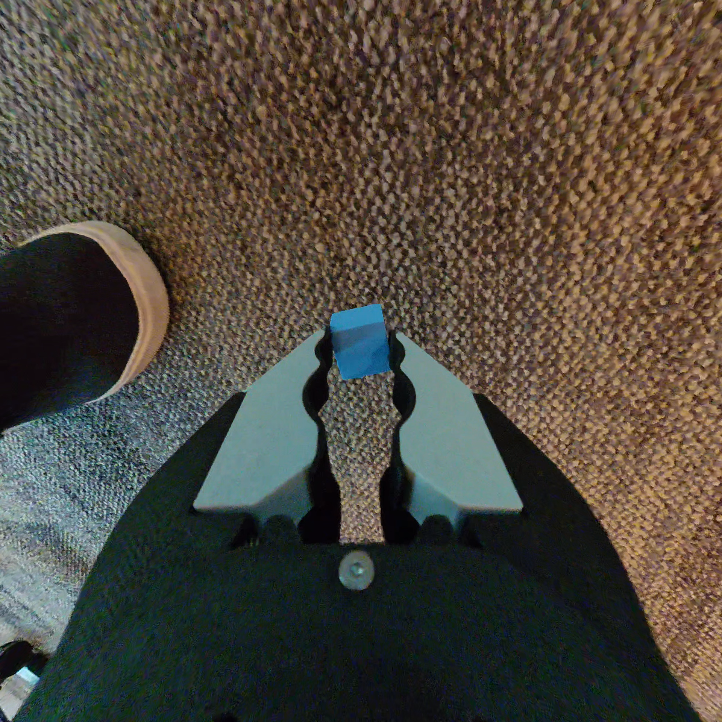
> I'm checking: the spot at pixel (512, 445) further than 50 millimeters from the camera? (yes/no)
yes
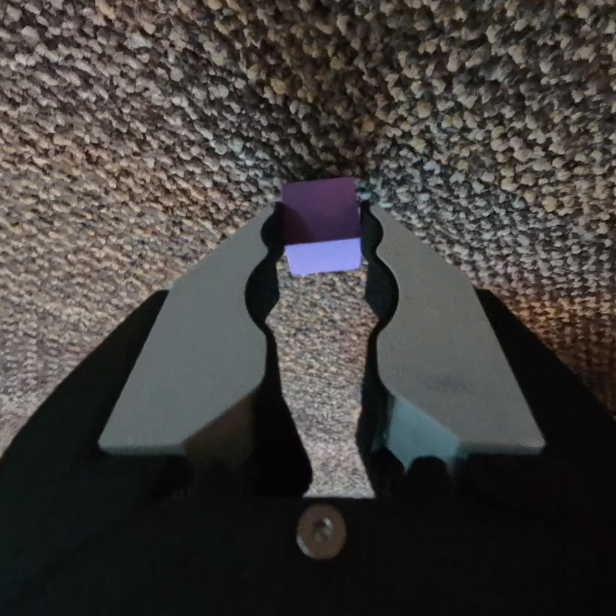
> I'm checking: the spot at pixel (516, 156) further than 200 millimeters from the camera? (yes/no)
no
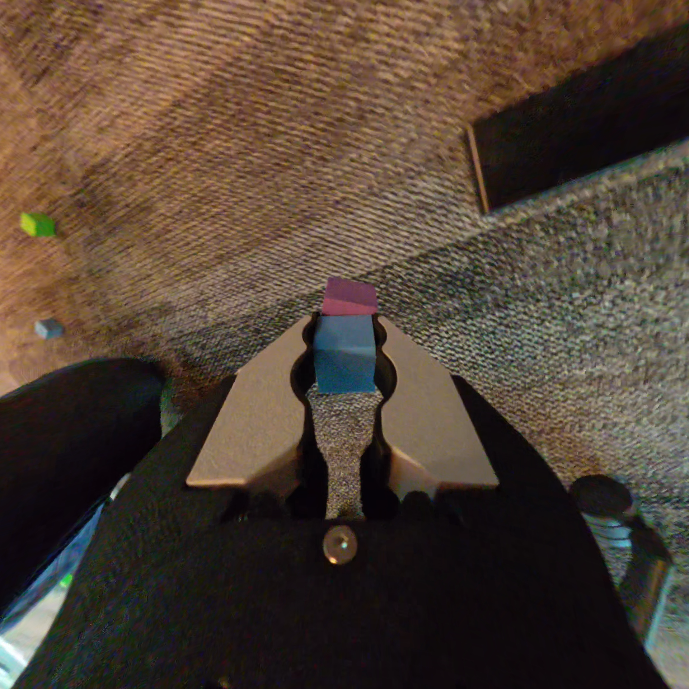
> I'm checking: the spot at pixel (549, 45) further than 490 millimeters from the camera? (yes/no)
no
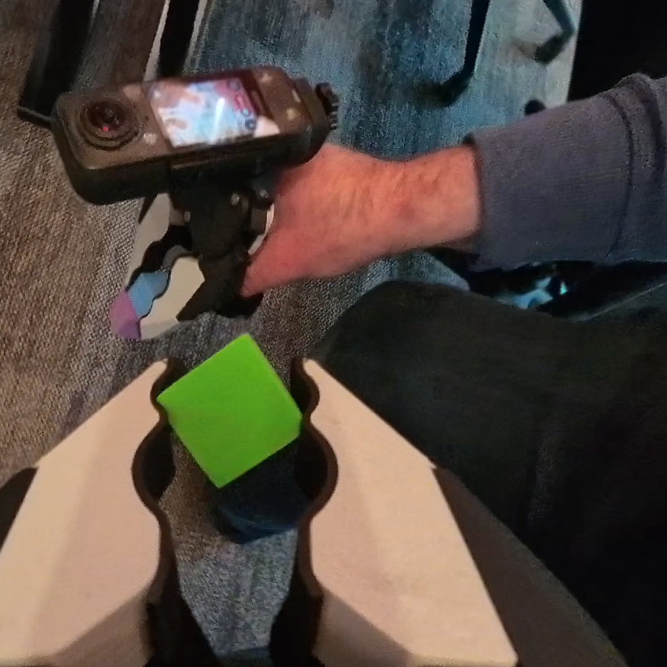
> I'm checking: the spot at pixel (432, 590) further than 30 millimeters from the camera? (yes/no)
yes
